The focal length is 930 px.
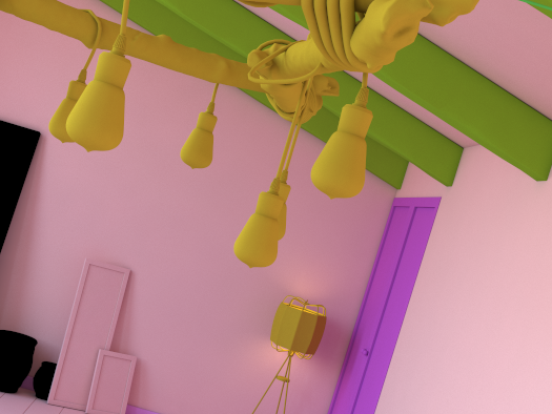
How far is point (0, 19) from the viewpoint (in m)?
8.14

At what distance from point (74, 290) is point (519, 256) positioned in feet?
15.1

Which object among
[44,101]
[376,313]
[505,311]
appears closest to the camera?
[505,311]

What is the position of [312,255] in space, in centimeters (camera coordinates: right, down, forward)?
(33, 44, 836)

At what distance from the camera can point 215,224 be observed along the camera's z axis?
829 cm

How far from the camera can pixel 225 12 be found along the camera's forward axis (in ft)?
21.1

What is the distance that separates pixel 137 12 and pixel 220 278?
95.8 inches

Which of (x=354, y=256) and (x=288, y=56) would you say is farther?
(x=354, y=256)

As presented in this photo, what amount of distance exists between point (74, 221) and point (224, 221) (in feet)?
4.34

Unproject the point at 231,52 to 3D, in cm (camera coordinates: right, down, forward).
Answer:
(-38, -134, 815)

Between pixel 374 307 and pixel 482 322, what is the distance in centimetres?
289

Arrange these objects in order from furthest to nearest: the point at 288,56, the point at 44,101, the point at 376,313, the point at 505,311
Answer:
1. the point at 44,101
2. the point at 376,313
3. the point at 505,311
4. the point at 288,56

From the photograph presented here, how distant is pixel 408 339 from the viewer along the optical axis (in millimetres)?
6417

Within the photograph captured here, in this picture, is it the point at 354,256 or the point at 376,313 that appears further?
the point at 354,256

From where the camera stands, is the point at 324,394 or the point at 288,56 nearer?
the point at 288,56

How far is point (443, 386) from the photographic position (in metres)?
5.34

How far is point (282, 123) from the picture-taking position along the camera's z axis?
833cm

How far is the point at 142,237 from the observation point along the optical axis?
824 cm

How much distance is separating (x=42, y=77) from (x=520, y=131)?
4.82 metres

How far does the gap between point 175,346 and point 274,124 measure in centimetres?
217

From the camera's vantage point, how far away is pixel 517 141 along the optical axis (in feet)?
15.5

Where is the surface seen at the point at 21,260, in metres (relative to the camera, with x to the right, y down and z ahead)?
(-2.24, 0.47, 8.16)

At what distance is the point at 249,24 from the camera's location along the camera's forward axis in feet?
21.1
